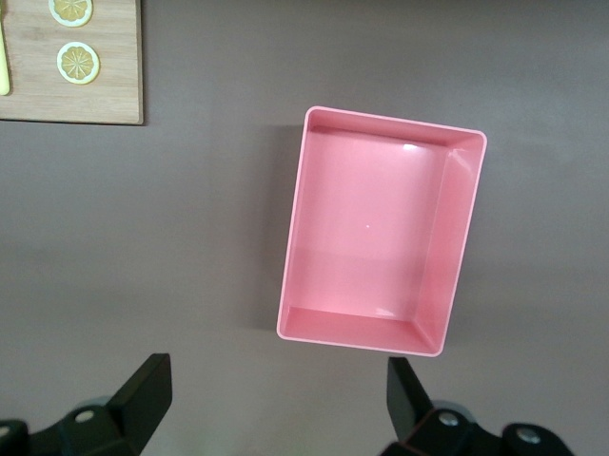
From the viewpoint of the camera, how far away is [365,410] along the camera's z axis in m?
0.651

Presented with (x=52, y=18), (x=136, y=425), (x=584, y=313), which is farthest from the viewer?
(x=584, y=313)

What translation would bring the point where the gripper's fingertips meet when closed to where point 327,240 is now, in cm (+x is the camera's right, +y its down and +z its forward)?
(4.5, -4.1, 43.5)

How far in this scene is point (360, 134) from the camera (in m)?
0.574

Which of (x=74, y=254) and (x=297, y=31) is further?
(x=74, y=254)

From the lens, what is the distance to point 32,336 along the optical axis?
2.023ft

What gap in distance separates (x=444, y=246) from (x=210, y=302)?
1.262 ft

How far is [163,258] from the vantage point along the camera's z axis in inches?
23.64

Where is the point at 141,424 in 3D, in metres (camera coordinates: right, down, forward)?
(-0.056, 0.066, 0.123)

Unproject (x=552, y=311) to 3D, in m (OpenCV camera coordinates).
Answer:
(0.422, 0.141, 0.627)

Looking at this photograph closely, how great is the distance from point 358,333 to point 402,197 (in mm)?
226

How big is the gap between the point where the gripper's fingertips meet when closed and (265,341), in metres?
0.485

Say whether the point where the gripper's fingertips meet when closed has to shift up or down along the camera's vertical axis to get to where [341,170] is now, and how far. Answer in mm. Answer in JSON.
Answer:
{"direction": "up", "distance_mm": 153}

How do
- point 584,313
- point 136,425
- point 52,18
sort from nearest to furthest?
point 136,425
point 52,18
point 584,313

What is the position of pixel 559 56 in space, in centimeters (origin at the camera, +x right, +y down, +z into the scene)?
(38.9, -26.7, 56.1)

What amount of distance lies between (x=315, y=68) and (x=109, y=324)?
535mm

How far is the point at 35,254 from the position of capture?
0.594 meters

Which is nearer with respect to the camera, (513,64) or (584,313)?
(513,64)

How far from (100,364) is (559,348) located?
798 mm

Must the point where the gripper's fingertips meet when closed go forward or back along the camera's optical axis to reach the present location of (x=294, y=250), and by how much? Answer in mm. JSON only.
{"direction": "forward", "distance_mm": 435}

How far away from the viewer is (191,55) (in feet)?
1.810

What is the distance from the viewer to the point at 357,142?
1.888 ft

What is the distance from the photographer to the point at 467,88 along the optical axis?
0.567 m

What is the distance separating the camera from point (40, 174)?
57.5cm

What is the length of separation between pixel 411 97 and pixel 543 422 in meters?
0.623

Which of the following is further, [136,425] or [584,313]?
[584,313]

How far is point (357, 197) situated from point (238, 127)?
21.5 centimetres
